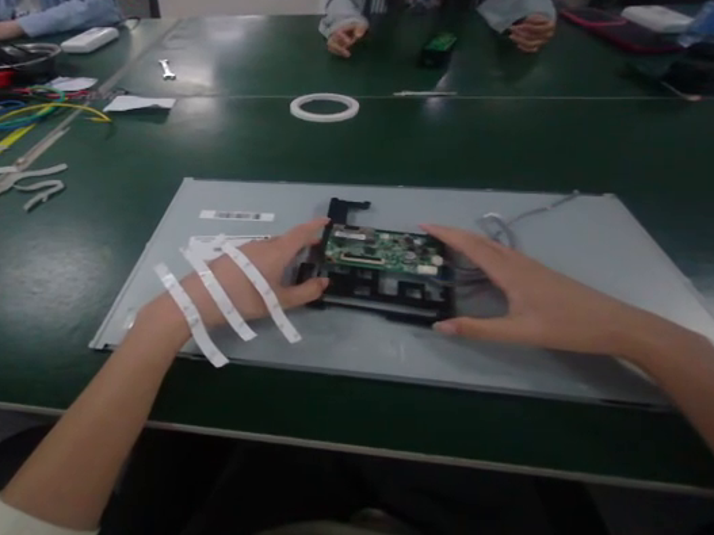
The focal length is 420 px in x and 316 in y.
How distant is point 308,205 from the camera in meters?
0.445

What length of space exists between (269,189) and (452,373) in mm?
277

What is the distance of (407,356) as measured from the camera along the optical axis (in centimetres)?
34.0

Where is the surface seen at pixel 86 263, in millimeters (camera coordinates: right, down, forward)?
(-592, 3, 842)

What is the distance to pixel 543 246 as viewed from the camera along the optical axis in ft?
1.431

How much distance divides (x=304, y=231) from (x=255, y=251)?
4.6 centimetres

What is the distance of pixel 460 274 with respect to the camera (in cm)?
39.8

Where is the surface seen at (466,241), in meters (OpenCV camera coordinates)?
(0.079, -0.029, 0.353)

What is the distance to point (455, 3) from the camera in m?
1.066

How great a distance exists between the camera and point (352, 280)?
374mm

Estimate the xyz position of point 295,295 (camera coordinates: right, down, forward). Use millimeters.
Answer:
(-47, 27, 321)

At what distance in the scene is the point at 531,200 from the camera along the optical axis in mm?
479

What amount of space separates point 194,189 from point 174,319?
236 mm

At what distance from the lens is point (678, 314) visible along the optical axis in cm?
40.2

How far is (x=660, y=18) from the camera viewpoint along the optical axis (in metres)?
0.985
